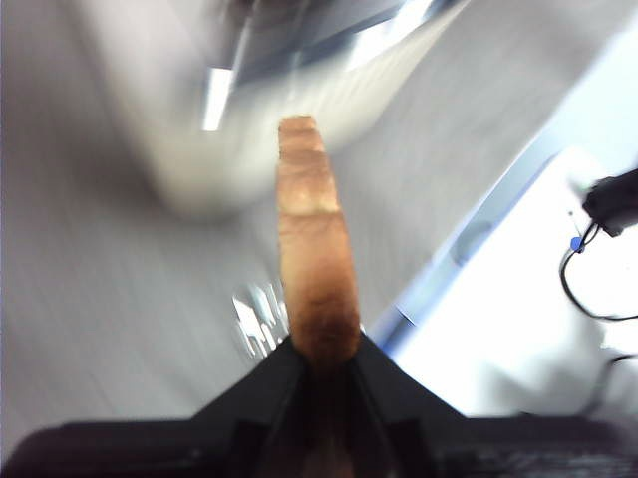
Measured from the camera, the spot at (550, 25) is 23.5 inches away.
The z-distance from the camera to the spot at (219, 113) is 10.4 inches.
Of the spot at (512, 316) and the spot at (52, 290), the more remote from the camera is the spot at (512, 316).
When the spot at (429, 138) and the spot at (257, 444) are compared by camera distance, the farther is the spot at (429, 138).
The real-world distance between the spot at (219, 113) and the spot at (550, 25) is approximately 20.9 inches.
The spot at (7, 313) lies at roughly 14.7 inches from the camera.
